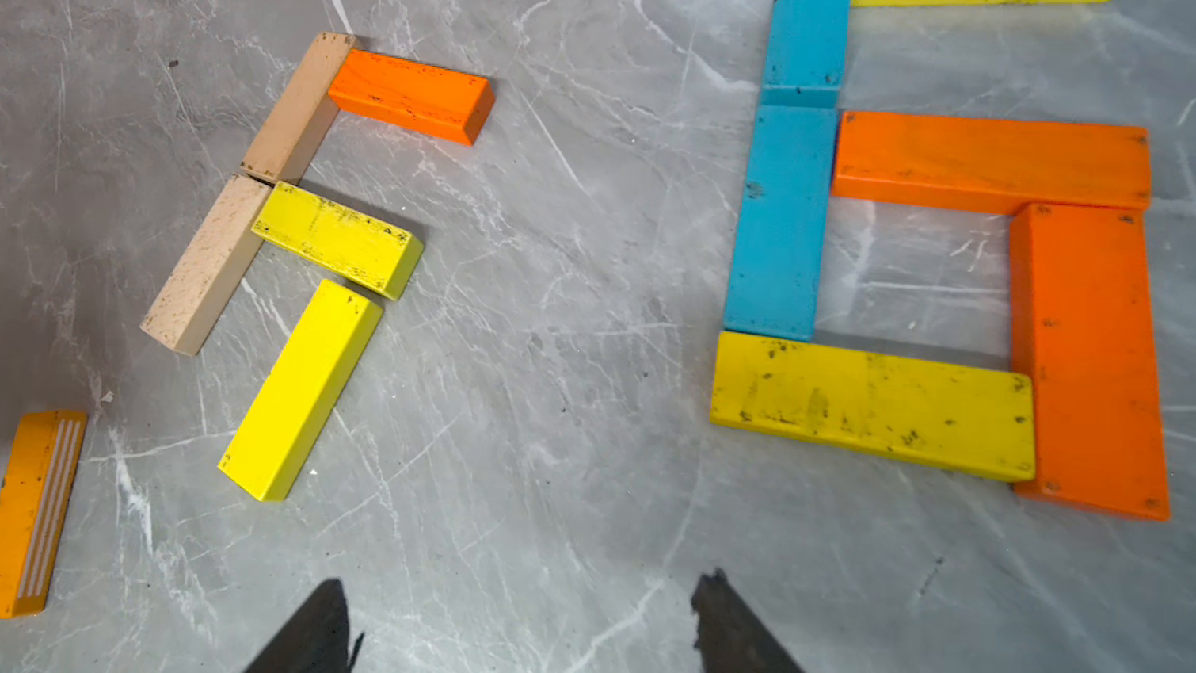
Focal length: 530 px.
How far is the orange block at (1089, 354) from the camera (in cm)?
15.7
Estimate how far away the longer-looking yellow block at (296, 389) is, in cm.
24.6
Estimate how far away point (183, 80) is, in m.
0.355
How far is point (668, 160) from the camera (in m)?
0.237
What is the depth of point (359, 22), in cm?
32.5
